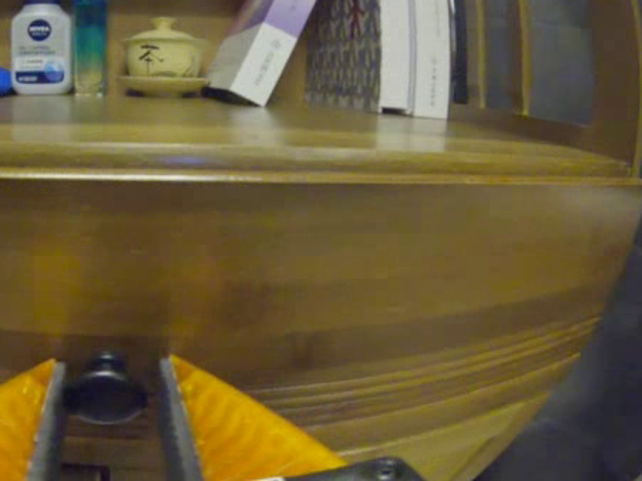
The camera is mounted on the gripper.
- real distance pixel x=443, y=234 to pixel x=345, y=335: 52 millimetres
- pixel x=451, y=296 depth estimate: 174 millimetres
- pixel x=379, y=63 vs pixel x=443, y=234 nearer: Pixel x=443, y=234
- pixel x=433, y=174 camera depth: 155 millimetres
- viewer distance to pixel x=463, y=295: 177 millimetres
